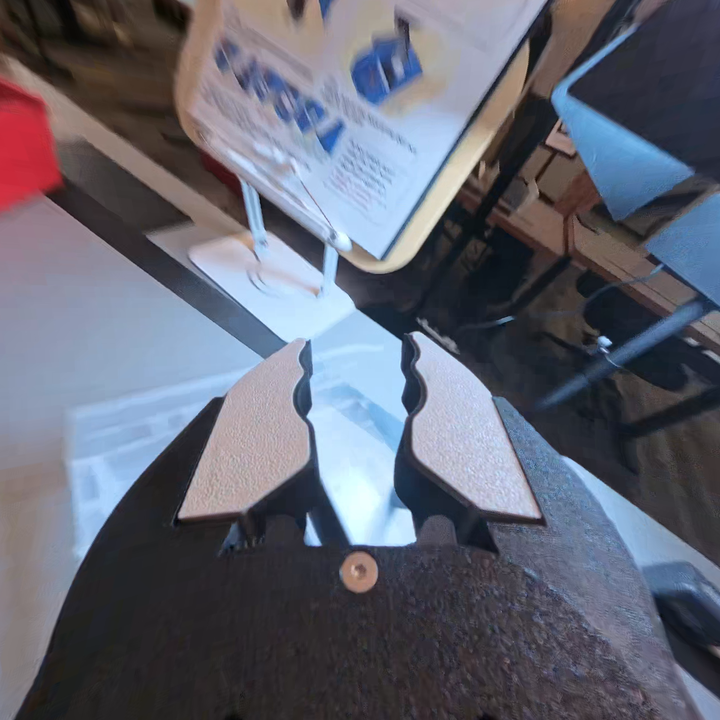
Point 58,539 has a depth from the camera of 22.6 centimetres.
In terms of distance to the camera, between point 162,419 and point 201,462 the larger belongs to point 162,419.
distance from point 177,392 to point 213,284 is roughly 18.3 centimetres
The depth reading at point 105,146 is 52.9 centimetres.
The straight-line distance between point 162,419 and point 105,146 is 55.0 centimetres.
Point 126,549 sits 5.6 centimetres from the camera.
